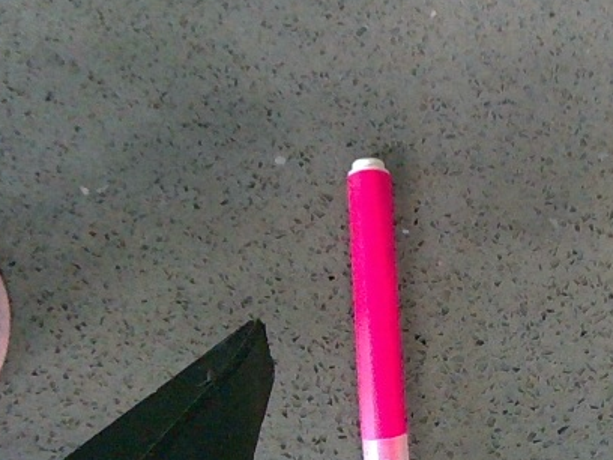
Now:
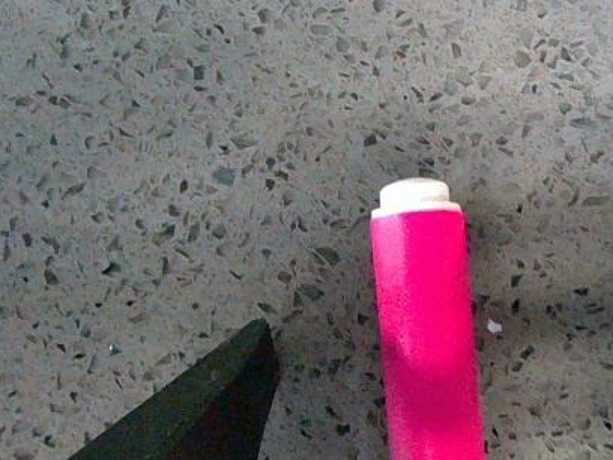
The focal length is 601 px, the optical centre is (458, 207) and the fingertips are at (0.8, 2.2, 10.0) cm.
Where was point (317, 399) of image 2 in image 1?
[320, 264]
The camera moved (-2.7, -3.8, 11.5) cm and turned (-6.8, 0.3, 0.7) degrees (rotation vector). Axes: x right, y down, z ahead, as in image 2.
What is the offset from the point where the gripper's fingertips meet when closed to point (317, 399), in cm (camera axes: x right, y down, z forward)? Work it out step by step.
Same point in image 1: (320, 264)
Lens distortion: small
Corrected for the turn = (320, 264) rotated by (6.8, -0.3, -0.7) degrees = (318, 194)
Parallax in y = 194 - 399 = -205 px
Pixels from centre = 194 - 207 = -13 px
Depth = (focal length × move down - pixels from centre × move ahead) / parallax = (601 × (-3.8) - (-13) × 11.5) / (-205) = (-2283.8 - (-149.5)) / (-205) = -2134.3 / (-205) = 10.4 cm
Right of the camera = (x - centre x) × depth / focal length = (317 - 458) × 10.4 / 601 = -2.4 cm
Down from the camera = (y - centre y) × depth / focal length = (399 - 207) × 10.4 / 601 = 3.3 cm
Offset = (right, down, depth) - fingertips = (-2.4, 3.3, 10.4) - (0.8, 2.2, 10.0) = (-3.2, 1.1, 0.4) cm
Between the fingers? maybe
